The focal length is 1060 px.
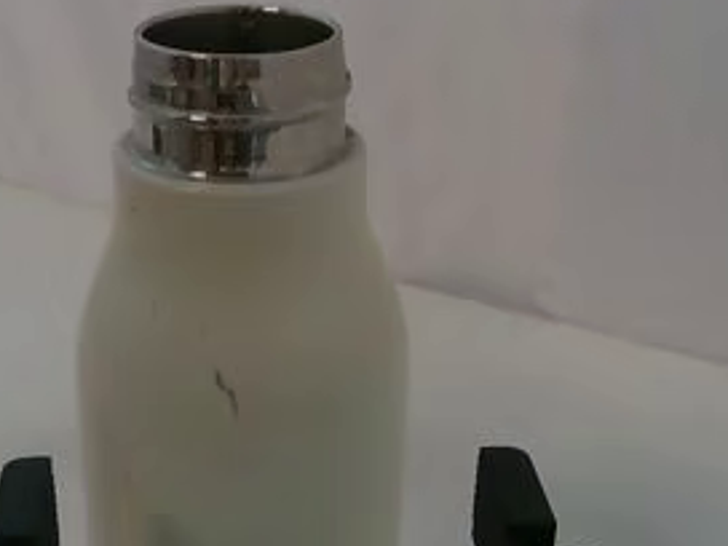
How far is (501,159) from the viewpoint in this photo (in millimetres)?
523

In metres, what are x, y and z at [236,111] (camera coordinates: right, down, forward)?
(-0.024, -0.030, 0.193)

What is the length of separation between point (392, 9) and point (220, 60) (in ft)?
1.096

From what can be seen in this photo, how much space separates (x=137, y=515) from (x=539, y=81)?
0.333m

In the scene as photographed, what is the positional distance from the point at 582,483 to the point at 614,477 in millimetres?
13

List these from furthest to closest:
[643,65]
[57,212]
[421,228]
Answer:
[57,212]
[421,228]
[643,65]

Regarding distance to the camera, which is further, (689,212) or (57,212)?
(57,212)

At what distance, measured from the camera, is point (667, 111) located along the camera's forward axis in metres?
0.480

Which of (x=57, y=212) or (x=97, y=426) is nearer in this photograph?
(x=97, y=426)

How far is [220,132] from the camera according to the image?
0.639ft

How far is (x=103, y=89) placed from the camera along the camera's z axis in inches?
23.78

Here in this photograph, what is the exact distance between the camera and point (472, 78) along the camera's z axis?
0.509m

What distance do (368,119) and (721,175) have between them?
168 mm

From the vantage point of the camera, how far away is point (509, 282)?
55.2cm

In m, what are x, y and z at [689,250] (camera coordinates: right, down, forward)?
(0.147, -0.012, 0.506)

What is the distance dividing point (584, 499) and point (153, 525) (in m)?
0.250

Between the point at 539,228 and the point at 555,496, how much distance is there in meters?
0.146

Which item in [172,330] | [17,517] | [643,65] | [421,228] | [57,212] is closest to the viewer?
[17,517]

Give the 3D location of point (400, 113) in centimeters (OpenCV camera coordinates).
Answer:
(1.8, -8.1, 53.3)

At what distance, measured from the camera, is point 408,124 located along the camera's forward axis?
534 mm

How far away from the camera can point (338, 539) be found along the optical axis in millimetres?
232

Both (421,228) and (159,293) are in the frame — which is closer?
(159,293)

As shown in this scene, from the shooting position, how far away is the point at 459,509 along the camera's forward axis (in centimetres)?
42.4
